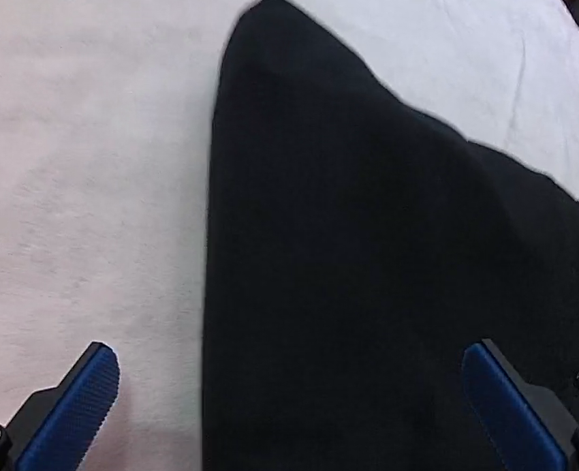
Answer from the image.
In this image, the depth of the point at [0, 107] is roughly 13.9 cm.
In this image, the depth of the point at [115, 343] is roughly 13.5 cm.
In this image, the depth of the point at [400, 297] is roughly 17.1 cm.
In this image, the depth of the point at [176, 332] is roughly 14.8 cm.
